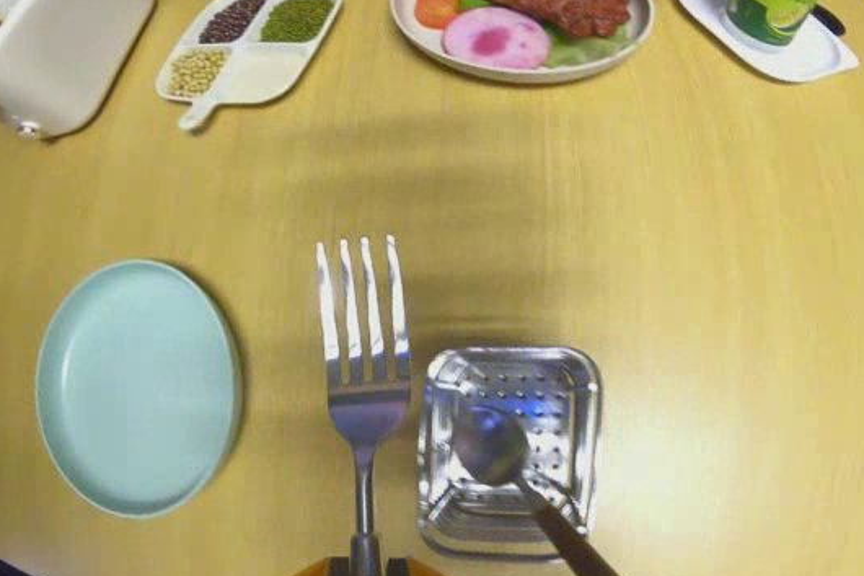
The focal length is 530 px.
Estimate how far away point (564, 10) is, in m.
0.281
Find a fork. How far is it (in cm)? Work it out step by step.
Location: (365, 379)
Endpoints: (330, 414), (410, 406)
Size in pixels = sqrt((410 - 330)^2 + (414 - 406)^2) = 80 px
Actual size: about 2.3 cm
Depth = focal length * actual size / size in pixels = 530 * 2.3 / 80 = 15.2 cm
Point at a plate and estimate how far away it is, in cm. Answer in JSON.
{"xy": [134, 358], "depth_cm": 38.8}
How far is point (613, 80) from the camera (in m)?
0.302
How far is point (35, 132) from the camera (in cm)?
42.9
